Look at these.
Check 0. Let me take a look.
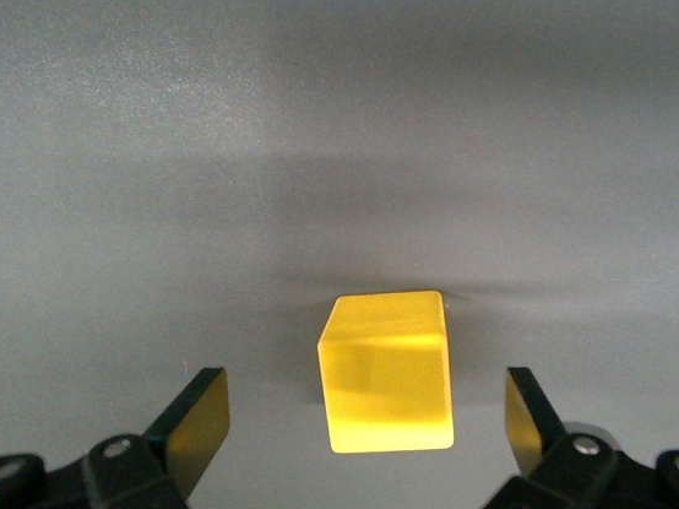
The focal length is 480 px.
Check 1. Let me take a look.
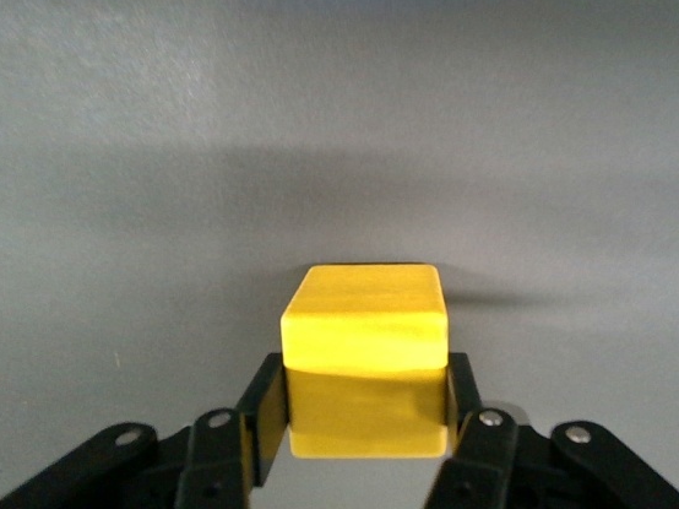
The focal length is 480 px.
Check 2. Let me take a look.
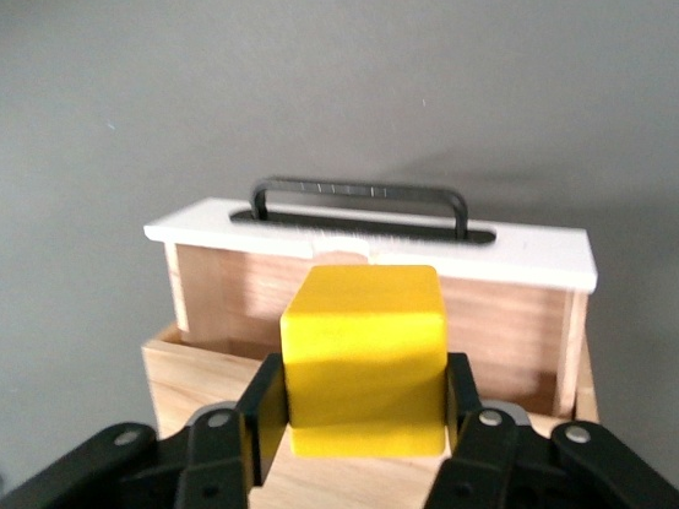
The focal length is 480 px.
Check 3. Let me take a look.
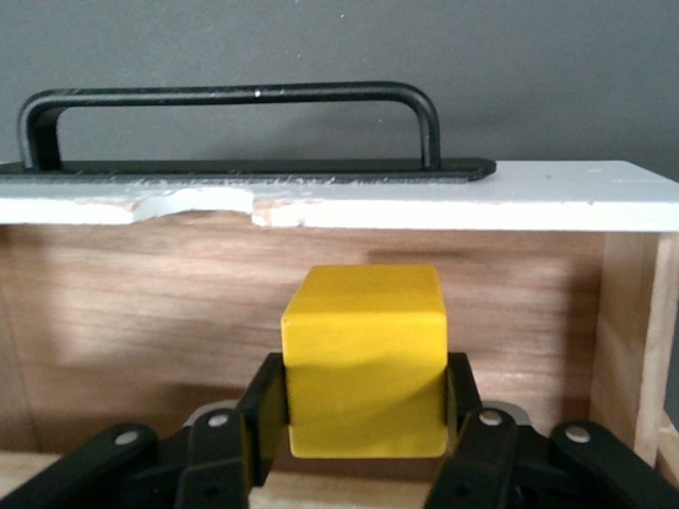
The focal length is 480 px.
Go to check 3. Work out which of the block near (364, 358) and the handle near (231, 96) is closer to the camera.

Looks like the block.

